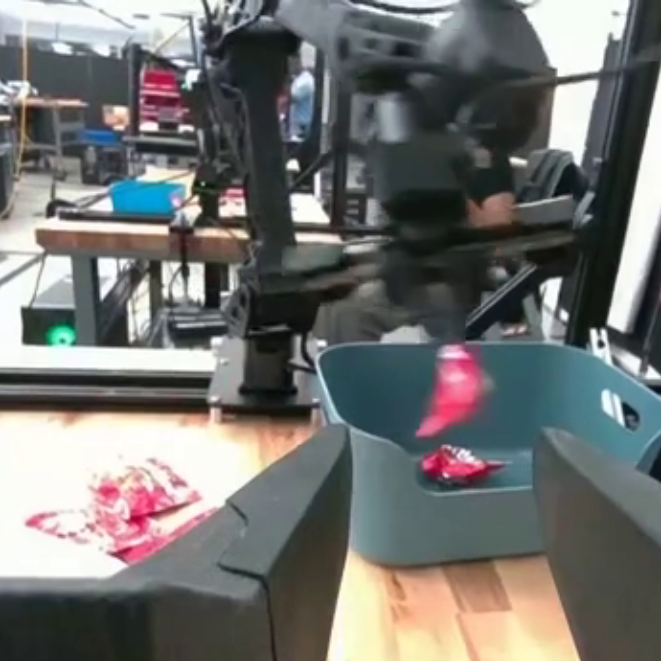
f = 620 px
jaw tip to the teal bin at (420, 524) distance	34.9 cm
